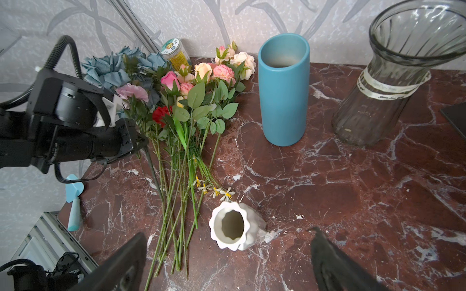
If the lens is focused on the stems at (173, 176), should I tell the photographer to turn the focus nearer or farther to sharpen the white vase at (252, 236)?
nearer
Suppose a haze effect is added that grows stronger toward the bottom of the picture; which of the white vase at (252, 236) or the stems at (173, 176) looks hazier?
the white vase
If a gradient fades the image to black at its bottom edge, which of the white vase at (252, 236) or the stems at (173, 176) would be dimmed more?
the white vase
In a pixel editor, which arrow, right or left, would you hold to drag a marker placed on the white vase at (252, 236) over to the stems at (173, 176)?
left
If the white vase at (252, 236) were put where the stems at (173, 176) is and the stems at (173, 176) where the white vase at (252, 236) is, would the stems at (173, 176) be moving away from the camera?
no
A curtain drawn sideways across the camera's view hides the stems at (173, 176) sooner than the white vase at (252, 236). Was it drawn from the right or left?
left
